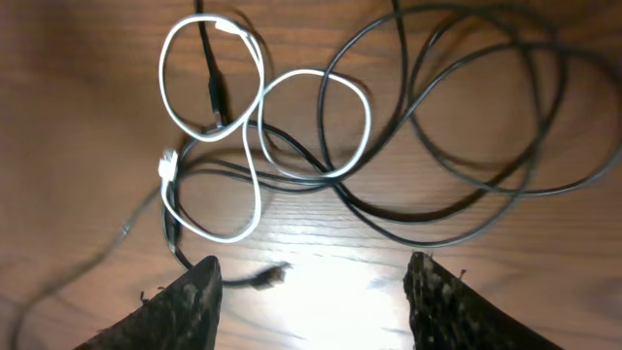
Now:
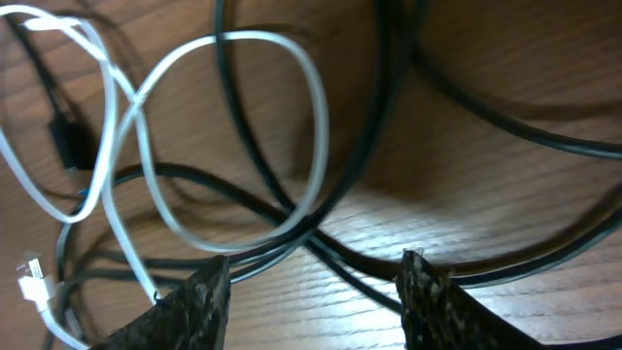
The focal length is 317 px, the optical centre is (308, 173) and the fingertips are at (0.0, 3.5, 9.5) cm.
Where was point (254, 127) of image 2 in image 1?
[325, 122]
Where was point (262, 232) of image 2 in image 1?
[312, 174]
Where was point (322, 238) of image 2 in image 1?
[341, 186]
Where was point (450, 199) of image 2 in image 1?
[405, 183]
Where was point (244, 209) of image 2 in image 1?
[306, 161]
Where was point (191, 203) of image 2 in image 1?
[276, 151]
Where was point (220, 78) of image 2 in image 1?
[316, 92]
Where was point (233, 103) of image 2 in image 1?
[319, 108]
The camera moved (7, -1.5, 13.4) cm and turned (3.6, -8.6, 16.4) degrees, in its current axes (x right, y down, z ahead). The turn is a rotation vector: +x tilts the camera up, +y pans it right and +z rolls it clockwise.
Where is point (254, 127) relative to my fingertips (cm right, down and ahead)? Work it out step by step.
In image 1: (325, 122)
Lens distortion: small
With the camera's turn undone = (325, 122) rotated by (-3.6, 8.6, -16.4) degrees = (360, 132)
Disparity in x = 360 - 254 = 106 px
Pixels from centre = 360 - 308 = 52 px
Depth = (focal length · move right - pixels from centre · move ahead) / disparity = (317 · 7 - 52 · 13.4) / 106 = (2219 - 696.8) / 106 = 1522.2 / 106 = 14.4 cm
Right of the camera = (x - centre x) · depth / focal length = (254 - 308) · 14.4 / 317 = -2.5 cm
Down from the camera = (y - centre y) · depth / focal length = (127 - 173) · 14.4 / 317 = -2.1 cm
Offset = (right, down, depth) - fingertips = (-2.5, -2.1, 14.4) - (0.0, 3.5, 9.5) = (-2.5, -5.6, 4.9) cm
Would closing now pinch that exact spot? no
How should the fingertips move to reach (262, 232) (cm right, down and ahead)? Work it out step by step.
In image 1: (312, 174)
Lens distortion: small
With the camera's turn undone = (312, 174) rotated by (-3.6, 8.6, -16.4) degrees = (362, 186)
Disparity in x = 362 - 262 = 100 px
Pixels from centre = 362 - 308 = 54 px
Depth = (focal length · move right - pixels from centre · move ahead) / disparity = (317 · 7 - 54 · 13.4) / 100 = (2219 - 723.6) / 100 = 1495.4 / 100 = 15.0 cm
Right of the camera = (x - centre x) · depth / focal length = (262 - 308) · 15.0 / 317 = -2.2 cm
Down from the camera = (y - centre y) · depth / focal length = (232 - 173) · 15.0 / 317 = 2.8 cm
Offset = (right, down, depth) - fingertips = (-2.2, 2.8, 15.0) - (0.0, 3.5, 9.5) = (-2.2, -0.7, 5.5) cm
Would closing now pinch that exact spot? no
